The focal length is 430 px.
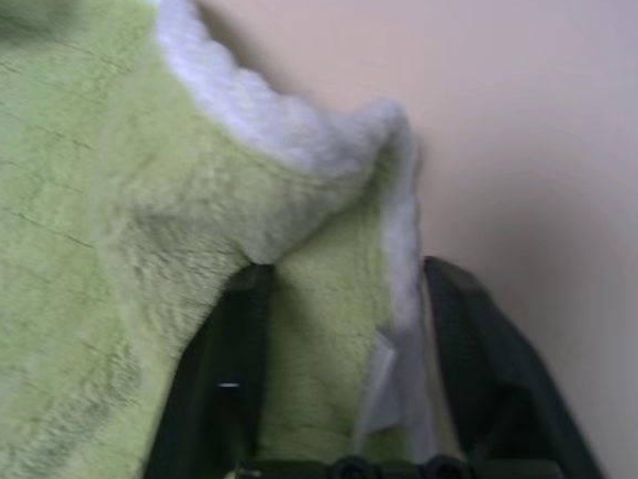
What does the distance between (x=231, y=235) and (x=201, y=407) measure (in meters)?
0.05

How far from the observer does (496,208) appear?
0.447 feet

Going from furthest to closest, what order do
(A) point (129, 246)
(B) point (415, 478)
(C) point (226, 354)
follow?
(A) point (129, 246) → (C) point (226, 354) → (B) point (415, 478)

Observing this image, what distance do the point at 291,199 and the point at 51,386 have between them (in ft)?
0.28

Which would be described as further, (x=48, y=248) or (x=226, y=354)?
(x=48, y=248)

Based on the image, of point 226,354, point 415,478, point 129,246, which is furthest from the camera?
point 129,246

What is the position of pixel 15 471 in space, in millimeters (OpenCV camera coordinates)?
(-82, 63, 113)

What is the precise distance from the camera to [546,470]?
6.2 centimetres

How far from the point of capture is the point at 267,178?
113mm

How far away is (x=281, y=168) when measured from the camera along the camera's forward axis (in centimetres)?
11.2

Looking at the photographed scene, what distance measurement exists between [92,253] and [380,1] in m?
0.12

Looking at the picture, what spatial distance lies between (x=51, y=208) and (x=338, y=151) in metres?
0.09

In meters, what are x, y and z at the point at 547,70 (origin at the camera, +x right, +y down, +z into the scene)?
(0.077, -0.057, 0.146)

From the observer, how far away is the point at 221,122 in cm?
11.7

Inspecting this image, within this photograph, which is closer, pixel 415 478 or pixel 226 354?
pixel 415 478

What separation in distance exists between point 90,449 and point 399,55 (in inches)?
5.95

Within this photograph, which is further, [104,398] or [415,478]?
[104,398]

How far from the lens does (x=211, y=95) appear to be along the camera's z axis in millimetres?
119

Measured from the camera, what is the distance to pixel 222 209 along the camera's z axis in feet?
0.38

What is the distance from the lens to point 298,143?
0.11 meters

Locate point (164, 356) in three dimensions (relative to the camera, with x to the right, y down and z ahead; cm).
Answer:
(-4.1, 3.1, 11.4)

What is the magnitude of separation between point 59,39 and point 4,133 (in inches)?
1.43

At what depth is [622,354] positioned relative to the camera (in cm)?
12.9
